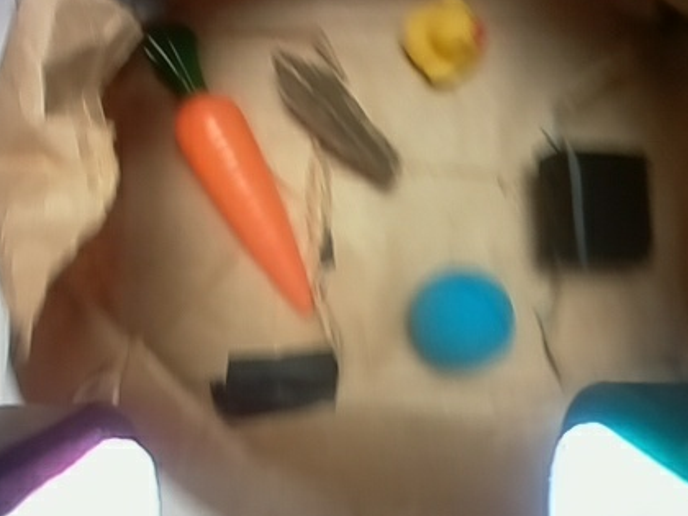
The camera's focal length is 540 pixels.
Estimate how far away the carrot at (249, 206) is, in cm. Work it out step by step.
Physical size ≈ 13.2 cm
Opposite edges: (161, 29), (303, 314)
Size in the image = sqrt((303 - 161)^2 + (314 - 29)^2) = 318 px
Depth = focal length * physical size / size in the image = 540 * 13.2 / 318 = 22.4 cm
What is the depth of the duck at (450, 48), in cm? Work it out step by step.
Physical size ≈ 3.6 cm
Opposite edges: (419, 7), (468, 72)
Size in the image = sqrt((468 - 419)^2 + (72 - 7)^2) = 81 px
Depth = focal length * physical size / size in the image = 540 * 3.6 / 81 = 24.0 cm
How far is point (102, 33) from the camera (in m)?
0.144
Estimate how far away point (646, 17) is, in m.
0.226
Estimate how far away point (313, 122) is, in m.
0.223
